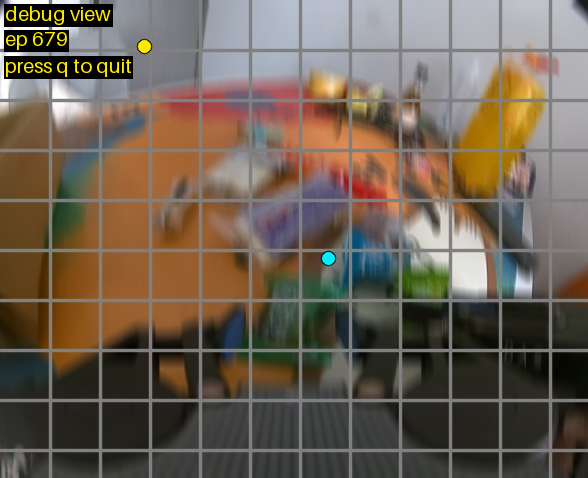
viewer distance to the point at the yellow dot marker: 1.23 metres
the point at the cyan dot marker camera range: 0.22 metres
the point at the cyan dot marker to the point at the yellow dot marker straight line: 1.93 metres
